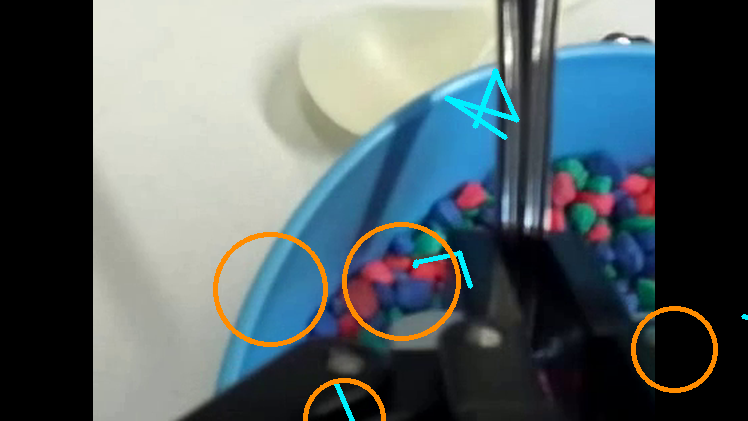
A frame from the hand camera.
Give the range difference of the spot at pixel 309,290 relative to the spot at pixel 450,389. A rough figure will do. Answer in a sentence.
It's 5 cm farther away.
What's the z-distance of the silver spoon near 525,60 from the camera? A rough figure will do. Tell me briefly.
16 cm or so.
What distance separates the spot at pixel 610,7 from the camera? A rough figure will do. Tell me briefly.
Roughly 28 cm from the viewpoint.
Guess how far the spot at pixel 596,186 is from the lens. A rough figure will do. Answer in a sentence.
I'd estimate 20 cm.
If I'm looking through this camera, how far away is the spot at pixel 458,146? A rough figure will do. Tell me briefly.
Roughly 18 cm.
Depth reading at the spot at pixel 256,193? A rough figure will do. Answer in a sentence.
That's 23 cm.
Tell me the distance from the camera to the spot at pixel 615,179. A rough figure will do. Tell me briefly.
About 21 cm.
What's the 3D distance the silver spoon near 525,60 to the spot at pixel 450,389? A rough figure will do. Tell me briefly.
~6 cm
